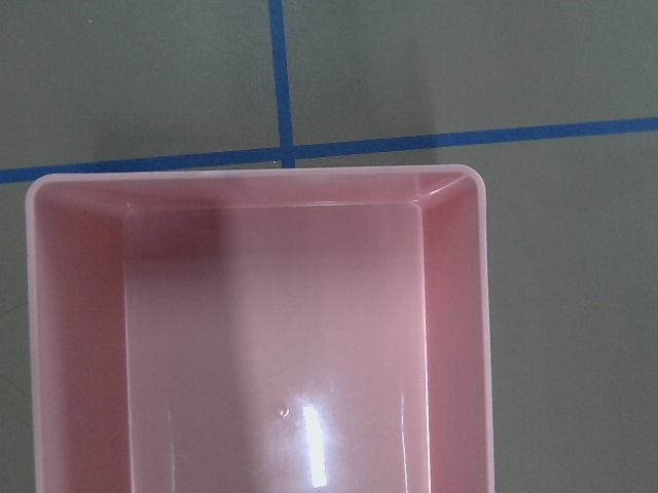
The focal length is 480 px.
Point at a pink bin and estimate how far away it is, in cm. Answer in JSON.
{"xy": [272, 331], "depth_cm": 35.5}
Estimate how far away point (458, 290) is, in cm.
29.5
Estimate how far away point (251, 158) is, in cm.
35.8
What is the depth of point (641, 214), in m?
0.366
